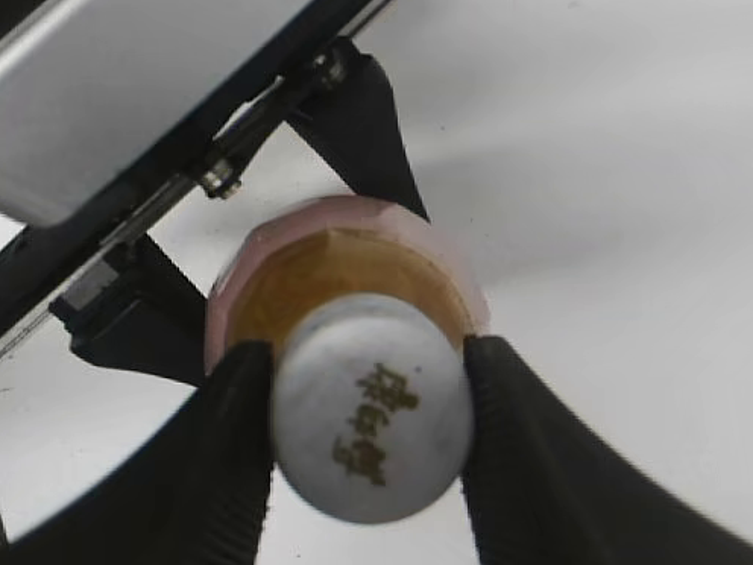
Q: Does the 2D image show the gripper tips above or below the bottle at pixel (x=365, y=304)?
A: below
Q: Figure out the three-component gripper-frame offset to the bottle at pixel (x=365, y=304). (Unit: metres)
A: 0.001 meters to the left, 0.017 meters up and 0.001 meters back
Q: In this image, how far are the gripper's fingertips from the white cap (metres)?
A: about 0.016 meters
